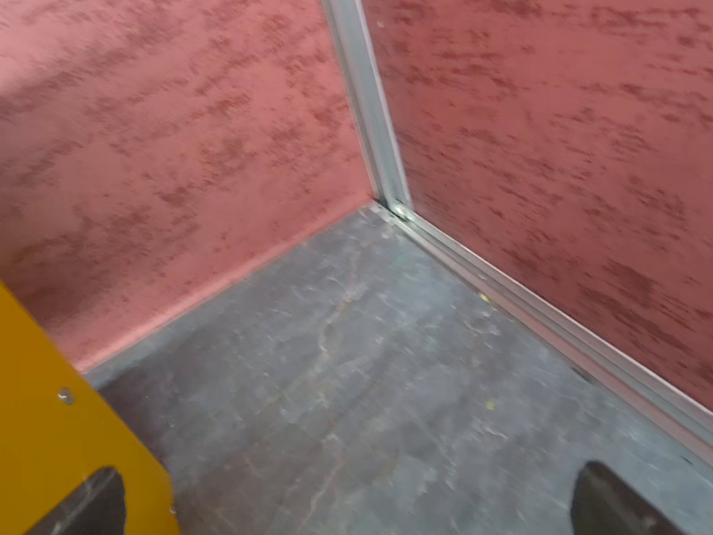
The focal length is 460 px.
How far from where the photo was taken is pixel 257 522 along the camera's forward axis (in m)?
0.333

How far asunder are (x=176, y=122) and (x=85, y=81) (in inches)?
3.50

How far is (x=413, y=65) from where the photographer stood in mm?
440

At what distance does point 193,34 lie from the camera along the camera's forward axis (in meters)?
0.440

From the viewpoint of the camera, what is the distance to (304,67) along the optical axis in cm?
50.5

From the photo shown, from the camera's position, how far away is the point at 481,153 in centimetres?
42.5

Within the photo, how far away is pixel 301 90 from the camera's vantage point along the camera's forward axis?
0.515 metres

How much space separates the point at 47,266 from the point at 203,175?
0.601 ft

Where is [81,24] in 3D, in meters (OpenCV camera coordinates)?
(-0.250, -0.208, 0.394)

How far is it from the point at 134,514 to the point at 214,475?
8.6 centimetres

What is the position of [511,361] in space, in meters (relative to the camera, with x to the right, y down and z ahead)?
(0.119, 0.066, 0.369)

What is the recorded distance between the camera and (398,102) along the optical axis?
50.0cm

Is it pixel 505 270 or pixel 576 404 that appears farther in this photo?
pixel 505 270

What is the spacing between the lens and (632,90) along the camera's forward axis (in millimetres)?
269

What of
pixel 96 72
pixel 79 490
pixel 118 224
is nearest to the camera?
pixel 79 490

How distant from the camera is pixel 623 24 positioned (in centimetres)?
25.3

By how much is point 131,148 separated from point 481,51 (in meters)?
0.350

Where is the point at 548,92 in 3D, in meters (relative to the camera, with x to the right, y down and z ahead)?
(0.136, -0.118, 0.323)

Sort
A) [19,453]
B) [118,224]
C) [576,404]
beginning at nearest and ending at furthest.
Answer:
[19,453] < [576,404] < [118,224]

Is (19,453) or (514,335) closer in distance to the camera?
(19,453)

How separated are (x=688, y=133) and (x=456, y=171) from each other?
23.3 cm

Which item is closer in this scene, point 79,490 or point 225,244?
point 79,490

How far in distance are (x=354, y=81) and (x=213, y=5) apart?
0.544 ft
